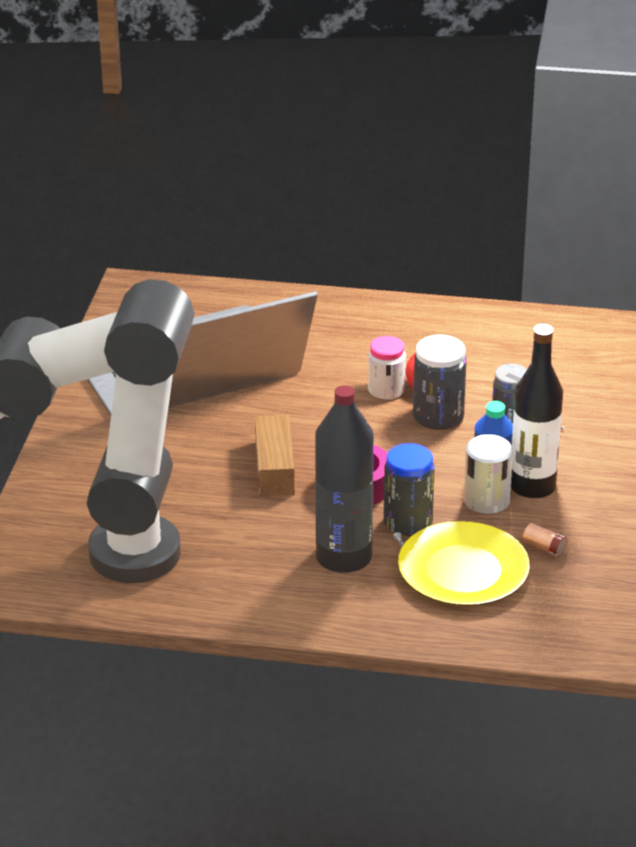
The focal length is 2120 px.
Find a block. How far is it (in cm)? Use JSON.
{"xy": [274, 456], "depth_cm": 344.3}
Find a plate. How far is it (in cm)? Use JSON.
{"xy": [464, 562], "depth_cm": 329.5}
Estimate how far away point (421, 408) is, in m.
3.577
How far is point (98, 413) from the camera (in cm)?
363.5
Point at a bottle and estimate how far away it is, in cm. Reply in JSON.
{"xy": [344, 486], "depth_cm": 318.6}
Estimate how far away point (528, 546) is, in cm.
333.5
